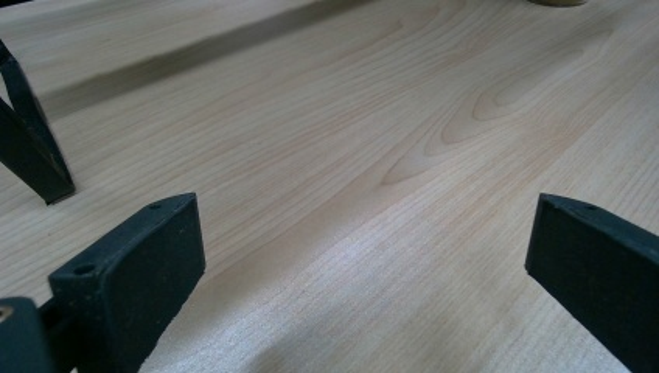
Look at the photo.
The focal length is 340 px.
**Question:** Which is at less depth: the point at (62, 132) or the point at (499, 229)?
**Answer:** point at (499, 229)

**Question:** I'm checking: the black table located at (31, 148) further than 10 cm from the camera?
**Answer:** Yes.

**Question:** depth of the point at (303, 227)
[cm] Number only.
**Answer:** 14.7

